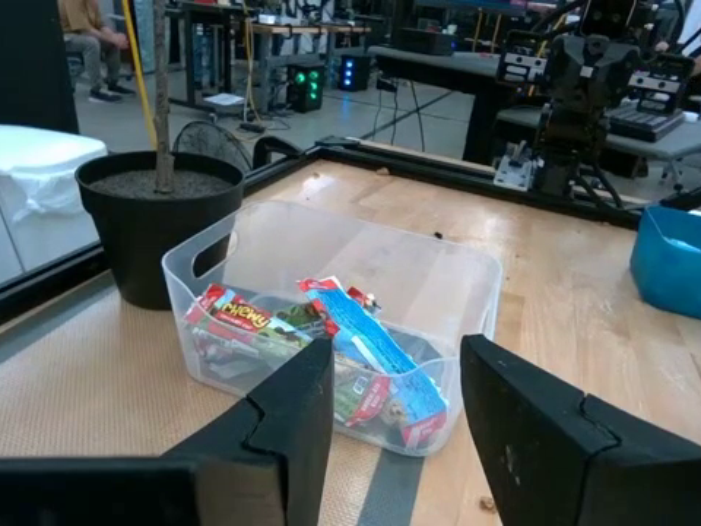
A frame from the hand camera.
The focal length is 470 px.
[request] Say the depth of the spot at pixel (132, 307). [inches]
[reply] 14.4 in
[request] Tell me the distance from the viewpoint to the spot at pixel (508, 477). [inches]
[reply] 3.2 in
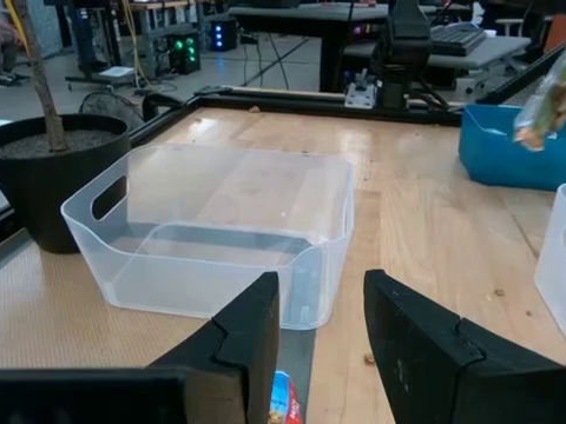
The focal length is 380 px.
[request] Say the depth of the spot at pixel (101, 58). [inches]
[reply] 141.0 in
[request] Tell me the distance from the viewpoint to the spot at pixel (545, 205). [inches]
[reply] 16.8 in
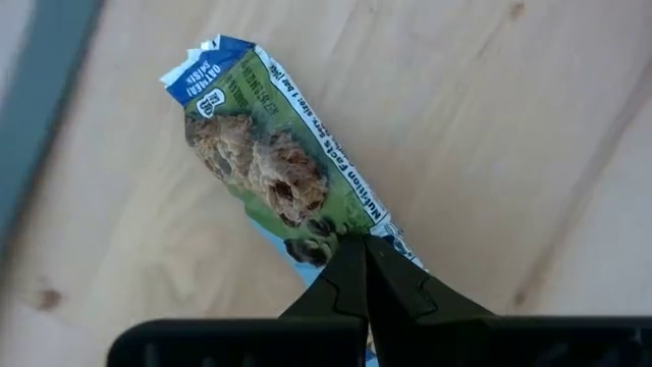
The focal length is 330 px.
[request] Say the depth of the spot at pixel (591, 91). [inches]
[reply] 4.0 in
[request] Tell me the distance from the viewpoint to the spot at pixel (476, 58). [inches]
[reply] 4.1 in
